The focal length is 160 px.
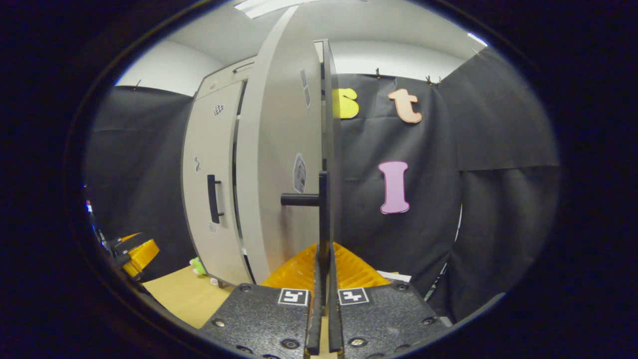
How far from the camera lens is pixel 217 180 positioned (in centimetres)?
37.5

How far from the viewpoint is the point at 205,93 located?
379mm

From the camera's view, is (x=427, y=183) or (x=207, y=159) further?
(x=427, y=183)

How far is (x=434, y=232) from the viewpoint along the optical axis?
0.737m

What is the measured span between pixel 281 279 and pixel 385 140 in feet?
2.798

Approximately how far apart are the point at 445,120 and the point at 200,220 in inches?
53.57

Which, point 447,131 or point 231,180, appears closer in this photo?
point 231,180

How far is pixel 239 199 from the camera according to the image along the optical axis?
0.087 metres

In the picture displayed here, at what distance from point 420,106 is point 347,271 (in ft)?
3.497

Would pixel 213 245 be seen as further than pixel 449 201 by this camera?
No

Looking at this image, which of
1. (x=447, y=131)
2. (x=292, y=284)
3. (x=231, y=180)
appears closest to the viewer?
(x=292, y=284)

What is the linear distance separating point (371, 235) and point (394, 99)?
899 millimetres

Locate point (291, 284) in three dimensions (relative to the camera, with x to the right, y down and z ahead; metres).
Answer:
(-0.017, 0.067, 0.074)

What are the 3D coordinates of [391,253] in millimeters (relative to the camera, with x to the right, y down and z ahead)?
(415, 465, 784)

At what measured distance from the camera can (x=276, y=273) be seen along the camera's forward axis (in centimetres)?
8.7

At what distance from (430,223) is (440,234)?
13.3cm

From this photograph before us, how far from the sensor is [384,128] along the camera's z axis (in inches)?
30.45

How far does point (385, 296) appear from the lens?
0.177 ft

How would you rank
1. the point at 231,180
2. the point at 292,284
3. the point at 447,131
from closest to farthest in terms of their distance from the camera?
the point at 292,284 → the point at 231,180 → the point at 447,131

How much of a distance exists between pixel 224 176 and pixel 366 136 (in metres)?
0.702

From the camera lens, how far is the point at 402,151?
0.763 m

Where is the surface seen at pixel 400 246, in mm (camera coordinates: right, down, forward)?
(467, 412, 776)

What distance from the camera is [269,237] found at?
0.096m
